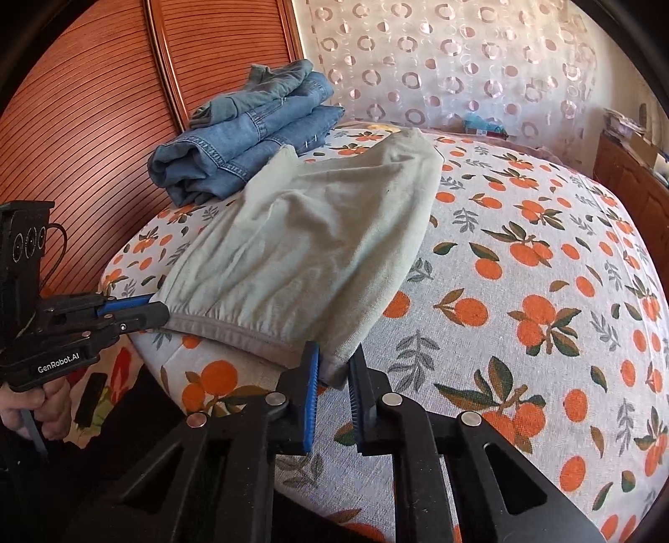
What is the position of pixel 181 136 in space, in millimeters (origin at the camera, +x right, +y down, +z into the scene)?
(-208, -205, 273)

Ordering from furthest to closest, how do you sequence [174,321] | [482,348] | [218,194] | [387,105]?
[387,105]
[218,194]
[174,321]
[482,348]

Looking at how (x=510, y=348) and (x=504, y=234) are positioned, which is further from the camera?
(x=504, y=234)

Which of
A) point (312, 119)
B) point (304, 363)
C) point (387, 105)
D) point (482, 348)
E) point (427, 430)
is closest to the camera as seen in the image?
point (427, 430)

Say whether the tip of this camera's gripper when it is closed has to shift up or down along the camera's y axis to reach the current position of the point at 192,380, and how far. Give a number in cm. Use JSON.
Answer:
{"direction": "down", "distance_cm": 2.3}

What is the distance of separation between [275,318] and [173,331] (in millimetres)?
91

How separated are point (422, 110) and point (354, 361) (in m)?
2.126

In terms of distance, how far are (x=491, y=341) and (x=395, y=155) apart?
8.04 inches

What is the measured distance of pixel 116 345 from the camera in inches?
19.20

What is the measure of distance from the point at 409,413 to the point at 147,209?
2.972ft

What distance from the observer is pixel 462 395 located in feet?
0.364

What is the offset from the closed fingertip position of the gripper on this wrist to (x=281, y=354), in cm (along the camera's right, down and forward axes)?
(-2.8, 0.2, 0.9)

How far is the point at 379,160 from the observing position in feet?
0.794

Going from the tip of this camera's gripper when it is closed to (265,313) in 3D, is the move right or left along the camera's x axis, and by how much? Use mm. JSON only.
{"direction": "left", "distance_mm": 40}

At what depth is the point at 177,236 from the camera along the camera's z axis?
0.268 meters

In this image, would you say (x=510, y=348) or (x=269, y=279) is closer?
(x=510, y=348)

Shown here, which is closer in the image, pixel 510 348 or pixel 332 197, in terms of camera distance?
pixel 510 348

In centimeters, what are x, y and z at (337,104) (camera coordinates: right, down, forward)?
(5.0, -154.9, 185.7)

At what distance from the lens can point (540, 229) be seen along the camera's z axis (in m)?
0.180

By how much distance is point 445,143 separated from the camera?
1.079 feet

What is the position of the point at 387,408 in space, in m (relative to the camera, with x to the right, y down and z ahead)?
(0.017, 0.038, 0.073)

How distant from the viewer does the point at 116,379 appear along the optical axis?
0.421 m

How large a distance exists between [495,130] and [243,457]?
2045mm

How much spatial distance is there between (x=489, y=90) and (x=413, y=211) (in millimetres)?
1971

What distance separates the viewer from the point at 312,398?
0.082 m

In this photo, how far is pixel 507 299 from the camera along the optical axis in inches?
5.60

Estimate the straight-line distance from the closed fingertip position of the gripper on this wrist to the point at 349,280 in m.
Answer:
0.046
